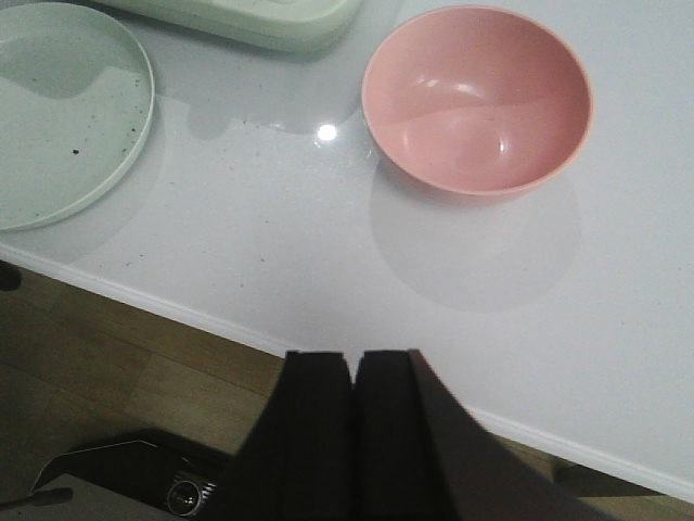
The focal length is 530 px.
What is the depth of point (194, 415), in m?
1.074
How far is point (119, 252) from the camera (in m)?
0.348
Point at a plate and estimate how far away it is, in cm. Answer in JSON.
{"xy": [76, 71], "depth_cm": 39.5}
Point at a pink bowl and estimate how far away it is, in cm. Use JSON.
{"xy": [475, 97], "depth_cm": 36.4}
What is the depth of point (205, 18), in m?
0.359
